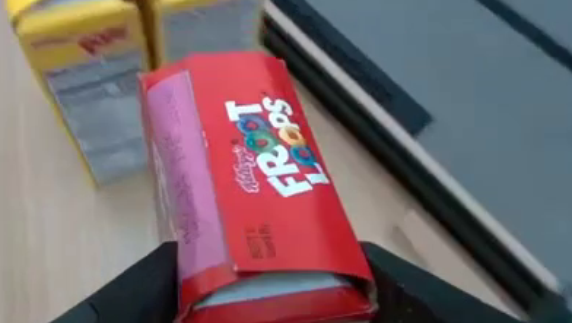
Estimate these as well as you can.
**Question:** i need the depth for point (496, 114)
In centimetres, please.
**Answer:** about 162.6 cm

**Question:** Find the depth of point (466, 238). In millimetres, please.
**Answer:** about 417 mm

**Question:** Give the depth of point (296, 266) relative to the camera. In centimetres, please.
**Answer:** about 8.8 cm

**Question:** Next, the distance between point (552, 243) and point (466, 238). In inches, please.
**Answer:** about 47.1 in

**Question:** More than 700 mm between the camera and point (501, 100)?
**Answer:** yes

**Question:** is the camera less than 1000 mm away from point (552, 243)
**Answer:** no

